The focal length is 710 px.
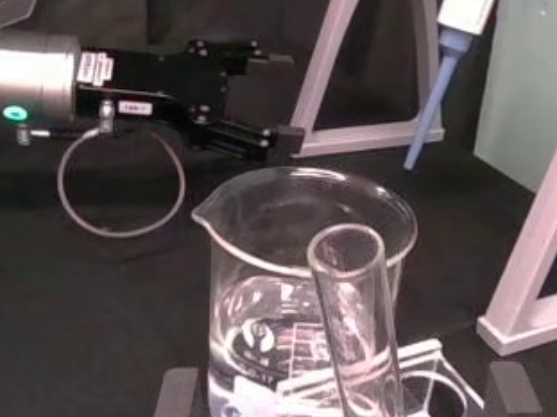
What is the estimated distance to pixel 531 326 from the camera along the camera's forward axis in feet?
1.389

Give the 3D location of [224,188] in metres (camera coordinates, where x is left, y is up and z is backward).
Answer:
(0.025, 0.009, -0.329)

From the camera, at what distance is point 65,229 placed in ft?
1.645

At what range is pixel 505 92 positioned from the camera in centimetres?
99.0

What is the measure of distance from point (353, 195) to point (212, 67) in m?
0.177

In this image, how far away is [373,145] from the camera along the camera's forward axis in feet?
2.167

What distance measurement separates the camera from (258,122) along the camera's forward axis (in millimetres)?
691

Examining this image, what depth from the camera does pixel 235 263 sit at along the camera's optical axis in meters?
0.286

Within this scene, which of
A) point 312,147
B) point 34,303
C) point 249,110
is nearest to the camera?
point 34,303

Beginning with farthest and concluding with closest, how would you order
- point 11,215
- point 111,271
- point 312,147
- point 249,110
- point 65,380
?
1. point 249,110
2. point 312,147
3. point 11,215
4. point 111,271
5. point 65,380

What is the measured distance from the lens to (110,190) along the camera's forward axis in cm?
55.2

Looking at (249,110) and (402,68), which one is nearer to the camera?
(249,110)

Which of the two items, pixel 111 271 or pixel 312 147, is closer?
pixel 111 271

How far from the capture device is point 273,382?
30.6 cm

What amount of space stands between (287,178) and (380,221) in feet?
0.165

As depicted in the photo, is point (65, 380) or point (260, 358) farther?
point (65, 380)

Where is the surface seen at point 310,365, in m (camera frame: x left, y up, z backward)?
(-0.013, -0.065, -0.296)

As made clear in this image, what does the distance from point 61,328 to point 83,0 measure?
538mm

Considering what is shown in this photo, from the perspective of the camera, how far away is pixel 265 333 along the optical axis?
0.295 meters

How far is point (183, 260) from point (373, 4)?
23.35 inches

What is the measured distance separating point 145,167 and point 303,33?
1.478 ft

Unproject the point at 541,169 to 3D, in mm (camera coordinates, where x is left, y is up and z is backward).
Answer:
(-360, 54, -956)

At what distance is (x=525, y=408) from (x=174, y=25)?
0.821 meters
